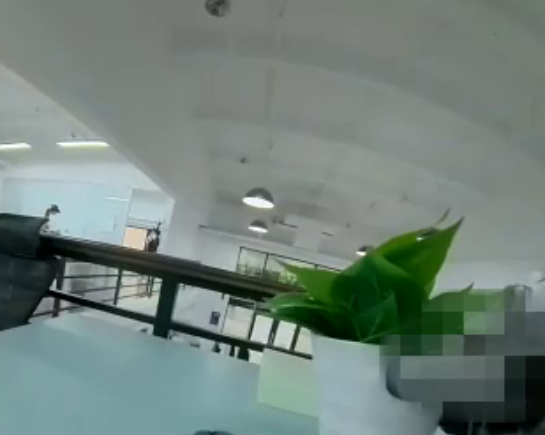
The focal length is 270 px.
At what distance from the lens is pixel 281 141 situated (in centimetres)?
515.1

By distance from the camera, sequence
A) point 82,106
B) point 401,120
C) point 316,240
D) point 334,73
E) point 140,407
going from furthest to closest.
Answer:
point 316,240 > point 401,120 > point 334,73 > point 82,106 > point 140,407

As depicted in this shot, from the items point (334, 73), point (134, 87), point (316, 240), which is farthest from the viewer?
point (316, 240)

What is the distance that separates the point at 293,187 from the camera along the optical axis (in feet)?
21.811

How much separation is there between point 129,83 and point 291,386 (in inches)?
131.55

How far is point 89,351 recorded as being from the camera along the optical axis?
472 millimetres

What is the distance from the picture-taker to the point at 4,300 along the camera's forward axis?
0.572m

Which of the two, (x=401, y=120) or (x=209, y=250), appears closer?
(x=401, y=120)

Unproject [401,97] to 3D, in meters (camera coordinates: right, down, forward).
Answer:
(1.683, -1.602, 3.528)

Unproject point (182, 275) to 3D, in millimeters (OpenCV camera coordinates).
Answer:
(-297, 187, 836)

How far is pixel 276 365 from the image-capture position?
1.934 ft

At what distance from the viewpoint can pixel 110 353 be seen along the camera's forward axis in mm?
501

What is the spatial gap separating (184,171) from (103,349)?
487.7 cm

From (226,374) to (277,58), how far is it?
12.053ft

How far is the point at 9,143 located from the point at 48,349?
677.9cm

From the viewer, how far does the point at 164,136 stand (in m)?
3.919

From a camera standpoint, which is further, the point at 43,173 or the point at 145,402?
the point at 43,173

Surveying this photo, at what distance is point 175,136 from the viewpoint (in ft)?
13.924

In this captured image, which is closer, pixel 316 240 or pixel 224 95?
pixel 224 95

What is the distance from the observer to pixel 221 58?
3.447 m

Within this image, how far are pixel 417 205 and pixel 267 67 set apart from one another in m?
4.281

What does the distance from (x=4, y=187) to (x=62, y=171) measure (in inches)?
68.04

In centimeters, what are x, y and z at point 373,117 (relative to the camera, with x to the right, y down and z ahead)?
(147.6, -149.7, 405.7)
